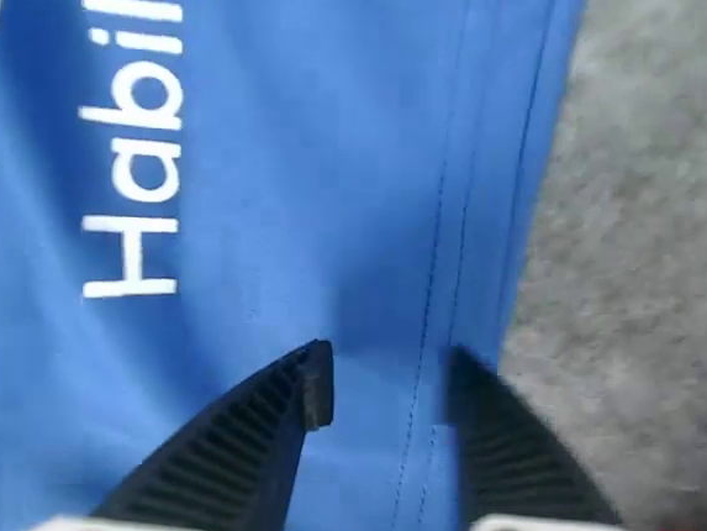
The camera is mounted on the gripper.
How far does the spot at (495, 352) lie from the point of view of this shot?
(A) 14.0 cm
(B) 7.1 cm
A
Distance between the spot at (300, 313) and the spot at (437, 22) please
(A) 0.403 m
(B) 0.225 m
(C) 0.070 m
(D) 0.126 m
C
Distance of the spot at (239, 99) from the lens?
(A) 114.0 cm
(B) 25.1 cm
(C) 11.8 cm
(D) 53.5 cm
C
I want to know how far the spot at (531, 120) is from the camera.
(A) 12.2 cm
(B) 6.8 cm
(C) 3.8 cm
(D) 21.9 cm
A
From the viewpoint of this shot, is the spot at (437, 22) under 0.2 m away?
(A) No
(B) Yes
B
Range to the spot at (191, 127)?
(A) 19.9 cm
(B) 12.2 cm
B
